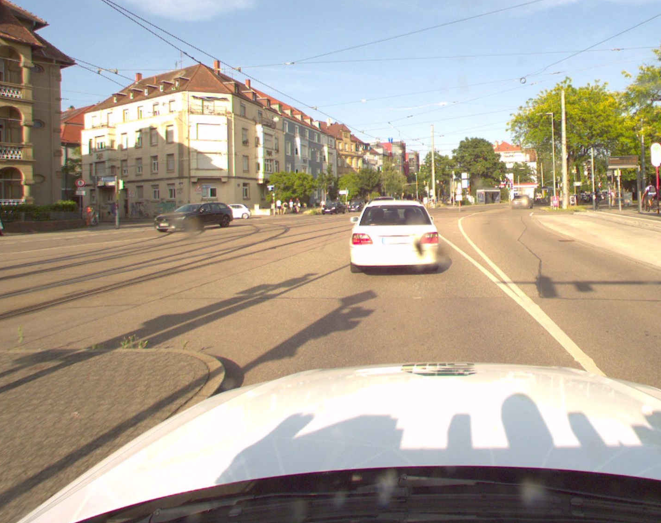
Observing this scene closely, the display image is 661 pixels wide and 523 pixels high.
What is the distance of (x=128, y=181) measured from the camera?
6197 cm

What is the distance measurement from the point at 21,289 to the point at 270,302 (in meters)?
5.40

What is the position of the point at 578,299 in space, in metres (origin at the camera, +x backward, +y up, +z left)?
(-6.05, -0.60, -3.57)

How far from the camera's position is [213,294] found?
318 inches

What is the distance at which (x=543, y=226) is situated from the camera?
64.0 ft

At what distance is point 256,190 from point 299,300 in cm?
5582

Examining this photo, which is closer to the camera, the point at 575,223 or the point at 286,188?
the point at 575,223

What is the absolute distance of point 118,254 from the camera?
15621 mm

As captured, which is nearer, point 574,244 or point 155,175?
point 574,244

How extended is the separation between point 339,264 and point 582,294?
5608 millimetres

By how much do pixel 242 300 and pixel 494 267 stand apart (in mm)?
5173

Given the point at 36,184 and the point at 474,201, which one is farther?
the point at 474,201

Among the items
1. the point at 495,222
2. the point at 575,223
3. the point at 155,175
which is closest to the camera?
the point at 575,223

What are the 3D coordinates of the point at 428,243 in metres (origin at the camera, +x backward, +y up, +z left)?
(-7.97, 0.31, -1.78)

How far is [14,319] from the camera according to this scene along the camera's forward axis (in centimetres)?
726

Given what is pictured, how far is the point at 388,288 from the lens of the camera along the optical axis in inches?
307

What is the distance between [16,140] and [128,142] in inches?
1031

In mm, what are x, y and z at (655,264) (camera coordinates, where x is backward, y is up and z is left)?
(-8284, -164, -6705)

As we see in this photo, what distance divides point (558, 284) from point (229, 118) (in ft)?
175

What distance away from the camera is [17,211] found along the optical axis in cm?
3156

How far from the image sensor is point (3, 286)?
10242 millimetres

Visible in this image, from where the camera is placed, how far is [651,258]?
9.02 metres

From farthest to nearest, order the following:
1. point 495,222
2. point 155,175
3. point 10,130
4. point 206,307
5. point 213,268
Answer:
point 155,175 → point 10,130 → point 495,222 → point 213,268 → point 206,307
